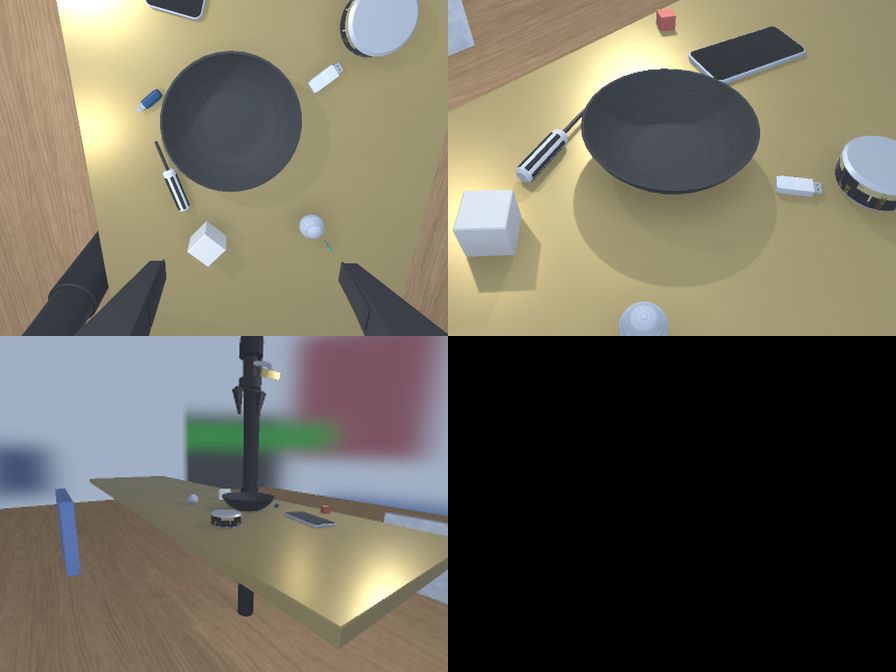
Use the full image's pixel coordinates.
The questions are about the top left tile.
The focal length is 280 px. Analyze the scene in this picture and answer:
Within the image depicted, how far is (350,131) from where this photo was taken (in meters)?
0.42

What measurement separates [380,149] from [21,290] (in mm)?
1744

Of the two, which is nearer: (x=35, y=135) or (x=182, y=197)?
(x=182, y=197)

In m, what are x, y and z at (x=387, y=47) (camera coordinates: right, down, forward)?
(0.203, -0.151, 0.351)

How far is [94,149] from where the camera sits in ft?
1.43

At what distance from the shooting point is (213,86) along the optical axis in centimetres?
39.6

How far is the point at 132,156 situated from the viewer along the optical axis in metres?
0.44

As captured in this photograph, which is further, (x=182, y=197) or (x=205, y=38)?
(x=182, y=197)

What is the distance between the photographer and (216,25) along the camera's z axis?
37.6 centimetres

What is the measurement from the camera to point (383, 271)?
50.9 cm

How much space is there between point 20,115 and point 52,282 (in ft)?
2.75

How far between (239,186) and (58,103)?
40.09 inches

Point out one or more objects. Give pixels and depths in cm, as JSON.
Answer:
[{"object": "screwdriver", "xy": [174, 183], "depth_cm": 43.3}, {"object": "cube", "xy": [206, 244], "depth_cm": 44.2}, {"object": "ball", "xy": [312, 226], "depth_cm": 43.8}, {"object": "plug", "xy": [149, 100], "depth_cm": 39.9}, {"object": "bowl", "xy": [230, 120], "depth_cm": 41.5}, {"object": "can", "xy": [378, 25], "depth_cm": 34.3}]

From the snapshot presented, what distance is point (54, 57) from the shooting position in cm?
105.5

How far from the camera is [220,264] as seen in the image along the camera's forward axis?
1.664 ft

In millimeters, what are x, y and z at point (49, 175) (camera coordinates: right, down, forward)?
(-752, 32, 1218)

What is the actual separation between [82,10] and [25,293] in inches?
63.01

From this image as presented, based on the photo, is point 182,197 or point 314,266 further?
point 314,266
